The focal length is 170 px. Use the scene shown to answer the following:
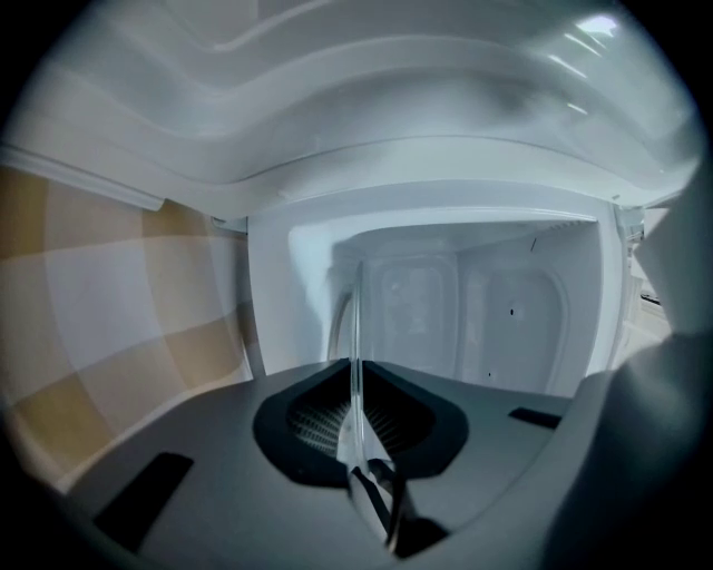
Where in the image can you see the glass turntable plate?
(358,316)

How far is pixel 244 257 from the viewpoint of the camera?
3.57 inches

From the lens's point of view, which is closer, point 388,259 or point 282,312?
point 282,312

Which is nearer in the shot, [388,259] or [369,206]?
[369,206]

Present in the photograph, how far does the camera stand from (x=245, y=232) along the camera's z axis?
83 mm

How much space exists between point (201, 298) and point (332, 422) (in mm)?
98

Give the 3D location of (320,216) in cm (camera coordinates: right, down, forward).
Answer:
(-1.6, -2.9, 7.1)

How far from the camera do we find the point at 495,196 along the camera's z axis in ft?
0.170

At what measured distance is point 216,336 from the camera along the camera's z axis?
0.072 meters

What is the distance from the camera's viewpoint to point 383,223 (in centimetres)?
8.7

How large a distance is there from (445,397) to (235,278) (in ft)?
0.398

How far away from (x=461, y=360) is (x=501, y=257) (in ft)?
0.748

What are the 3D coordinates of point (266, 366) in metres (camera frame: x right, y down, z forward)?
(-0.053, 0.050, 0.086)

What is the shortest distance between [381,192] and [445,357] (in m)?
0.367

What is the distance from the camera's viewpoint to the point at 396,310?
338 mm

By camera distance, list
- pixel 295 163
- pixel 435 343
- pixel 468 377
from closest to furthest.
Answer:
pixel 295 163 < pixel 468 377 < pixel 435 343

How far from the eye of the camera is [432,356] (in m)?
0.324

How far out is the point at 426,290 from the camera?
0.319 m
